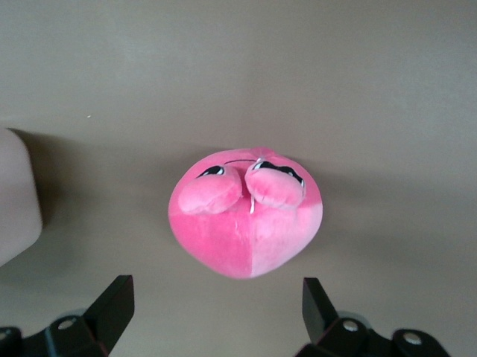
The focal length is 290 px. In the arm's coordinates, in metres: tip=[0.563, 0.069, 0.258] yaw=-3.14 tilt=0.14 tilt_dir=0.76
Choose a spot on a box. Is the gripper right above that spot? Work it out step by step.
Box: pixel (15, 200)
Where the gripper would land: (240, 214)
Gap right in the image ≈ -0.321 m
Gap up in the image ≈ -0.014 m, ignoring height (the point only appears above the landing spot because of the viewpoint)
Image right, in the arm's axes = (cos(yaw), sin(yaw)) = (cos(-3.14), sin(-3.14)) = (-1.000, -0.002)
Image up, in the arm's axes = (-sin(yaw), cos(yaw)) = (0.002, -1.000)
Move = gap right * image right + gap up * image up = -0.321 * (-1.000, -0.002) + (-0.014) * (0.002, -1.000) = (0.321, 0.015) m
Target = tip + move = (0.563, 0.069) + (0.321, 0.015) = (0.884, 0.084) m
Length of the move = sqrt(0.321^2 + 0.015^2) = 0.321 m
Lined up (within 0.02 m)? 0.321 >= 0.02, so no
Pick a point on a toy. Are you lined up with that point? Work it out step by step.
Toy: pixel (246, 216)
Where the gripper would land: (240, 214)
Gap right in the image ≈ 0.006 m
Gap up in the image ≈ -0.001 m
Image right, in the arm's axes = (cos(yaw), sin(yaw)) = (cos(-3.14), sin(-3.14)) = (-1.000, -0.002)
Image up, in the arm's axes = (-sin(yaw), cos(yaw)) = (0.002, -1.000)
Move = gap right * image right + gap up * image up = 0.006 * (-1.000, -0.002) + (-0.001) * (0.002, -1.000) = (-0.006, 0.001) m
Target = tip + move = (0.563, 0.069) + (-0.006, 0.001) = (0.557, 0.070) m
Length of the move = sqrt((-0.006)^2 + 0.001^2) = 0.006 m
Lined up (within 0.02 m)? 0.006 < 0.02, so yes
